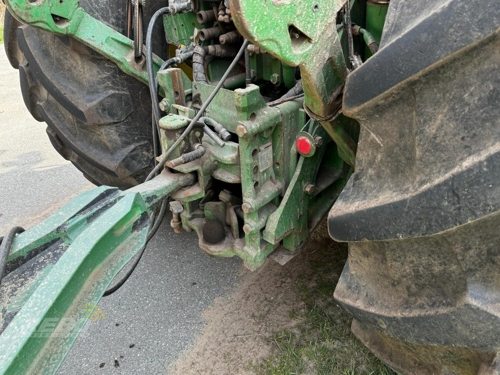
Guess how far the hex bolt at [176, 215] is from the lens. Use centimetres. 220.4 centimetres
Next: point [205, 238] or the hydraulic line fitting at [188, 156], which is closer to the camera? the hydraulic line fitting at [188, 156]
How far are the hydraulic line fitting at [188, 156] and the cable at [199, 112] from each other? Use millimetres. 155 millimetres
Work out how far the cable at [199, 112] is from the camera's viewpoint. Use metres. 1.917 metres
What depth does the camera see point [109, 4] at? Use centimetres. 202.8 centimetres
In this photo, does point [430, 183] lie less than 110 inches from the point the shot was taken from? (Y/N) Y
